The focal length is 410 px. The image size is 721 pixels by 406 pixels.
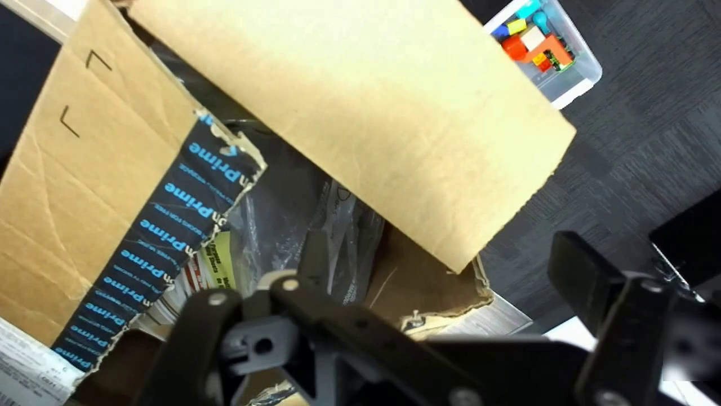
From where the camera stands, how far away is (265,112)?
0.704 ft

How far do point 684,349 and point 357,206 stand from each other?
0.940 feet

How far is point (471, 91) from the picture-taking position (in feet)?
0.744

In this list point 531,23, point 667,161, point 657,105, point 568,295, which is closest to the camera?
point 568,295

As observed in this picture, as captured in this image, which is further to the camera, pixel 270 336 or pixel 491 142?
pixel 491 142

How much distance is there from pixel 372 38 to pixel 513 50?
1.194m

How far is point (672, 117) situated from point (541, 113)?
148.2cm

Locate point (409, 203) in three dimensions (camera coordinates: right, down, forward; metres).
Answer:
(0.027, -0.001, 0.242)

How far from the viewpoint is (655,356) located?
0.274ft

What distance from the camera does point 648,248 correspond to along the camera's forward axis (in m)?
1.664

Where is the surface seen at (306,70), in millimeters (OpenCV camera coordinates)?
(-29, -69, 212)

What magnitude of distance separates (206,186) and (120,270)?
0.329ft

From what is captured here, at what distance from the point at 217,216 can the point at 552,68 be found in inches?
51.86

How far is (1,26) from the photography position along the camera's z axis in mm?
398

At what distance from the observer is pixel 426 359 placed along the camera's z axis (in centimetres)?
8.0

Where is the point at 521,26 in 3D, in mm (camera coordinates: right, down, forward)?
(469, -528, 1229)

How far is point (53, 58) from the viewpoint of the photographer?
1.359 feet

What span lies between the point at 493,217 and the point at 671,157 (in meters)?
1.569

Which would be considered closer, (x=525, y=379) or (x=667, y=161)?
(x=525, y=379)

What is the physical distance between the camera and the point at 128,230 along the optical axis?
0.260 m

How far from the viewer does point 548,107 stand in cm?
23.7

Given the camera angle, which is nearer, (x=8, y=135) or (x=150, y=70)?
(x=150, y=70)

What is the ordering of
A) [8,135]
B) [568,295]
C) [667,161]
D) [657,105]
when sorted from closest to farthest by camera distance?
[568,295]
[8,135]
[657,105]
[667,161]
